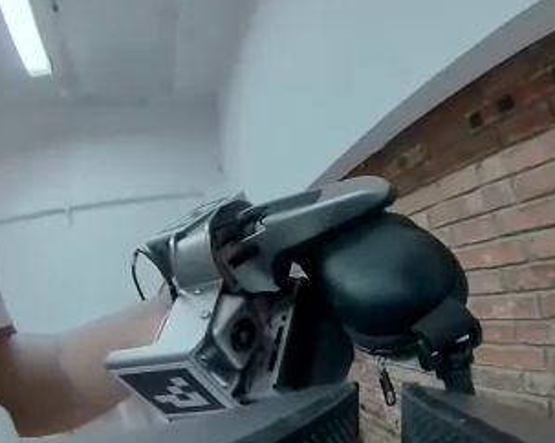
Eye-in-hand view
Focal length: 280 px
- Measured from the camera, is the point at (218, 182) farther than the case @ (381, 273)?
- Yep.
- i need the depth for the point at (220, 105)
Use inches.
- 105.7 inches, roughly.
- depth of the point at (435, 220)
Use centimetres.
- Its depth is about 58.8 centimetres.
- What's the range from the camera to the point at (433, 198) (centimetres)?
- That's 59.1 centimetres.
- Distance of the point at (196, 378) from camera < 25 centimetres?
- Yep.
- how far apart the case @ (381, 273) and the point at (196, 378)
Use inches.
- It's about 4.2 inches.
